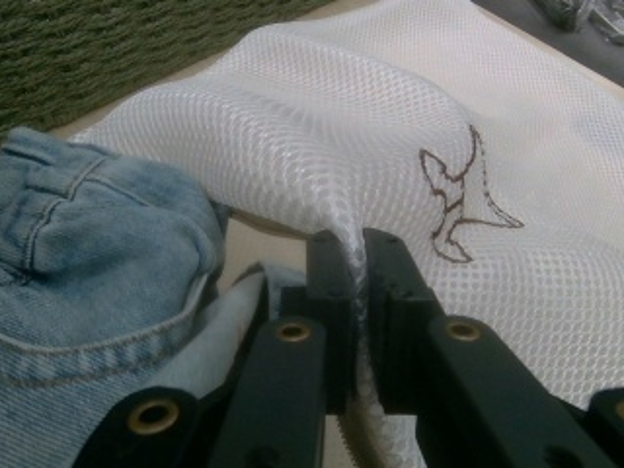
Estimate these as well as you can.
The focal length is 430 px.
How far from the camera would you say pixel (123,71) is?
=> 266 millimetres.
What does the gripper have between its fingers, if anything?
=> White mesh fabric.
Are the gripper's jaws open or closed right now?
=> Closed on the fabric.
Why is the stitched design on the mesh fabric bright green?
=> It isn't green; it's dark brown.
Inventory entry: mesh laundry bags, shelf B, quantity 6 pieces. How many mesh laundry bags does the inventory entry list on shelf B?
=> The entry lists 6 pieces.
